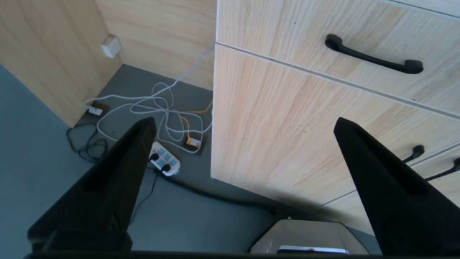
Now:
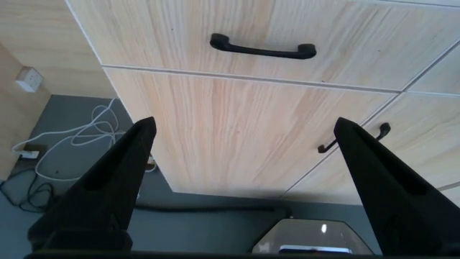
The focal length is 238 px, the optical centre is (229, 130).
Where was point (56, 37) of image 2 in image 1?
[146, 13]
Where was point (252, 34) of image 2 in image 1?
[366, 41]
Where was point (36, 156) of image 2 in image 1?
[99, 114]
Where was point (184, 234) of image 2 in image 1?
[211, 219]
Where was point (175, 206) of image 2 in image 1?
[208, 191]
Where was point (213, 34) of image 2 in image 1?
[329, 35]
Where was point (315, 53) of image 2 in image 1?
[420, 70]
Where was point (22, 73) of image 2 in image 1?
[108, 40]
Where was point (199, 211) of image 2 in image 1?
[229, 201]
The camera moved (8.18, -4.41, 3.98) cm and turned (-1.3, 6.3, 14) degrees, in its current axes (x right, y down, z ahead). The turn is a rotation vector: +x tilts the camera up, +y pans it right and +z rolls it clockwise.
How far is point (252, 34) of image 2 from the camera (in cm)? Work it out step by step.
Same point in image 1: (366, 41)
Lens distortion: small
Corrected for the turn = (366, 41) rotated by (1.3, -6.3, -14) degrees = (310, 13)
Disparity in x = 310 - 252 = 58 px
Pixels from centre = 310 - 229 = 81 px
Depth = (focal length * move right - pixels from centre * move ahead) / disparity = (238 * 8.18 - 81 * 3.98) / 58 = (1946.84 - 322.38) / 58 = 1624.46 / 58 = 28.0 cm
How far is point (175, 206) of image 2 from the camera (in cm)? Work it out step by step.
Same point in image 1: (208, 191)
Lens distortion: small
Corrected for the turn = (208, 191) rotated by (1.3, -6.3, -14) degrees = (197, 193)
Disparity in x = 197 - 175 = 22 px
Pixels from centre = 197 - 229 = -32 px
Depth = (focal length * move right - pixels from centre * move ahead) / disparity = (238 * 8.18 - (-32) * 3.98) / 22 = (1946.84 - (-127.36)) / 22 = 2074.2 / 22 = 94.3 cm
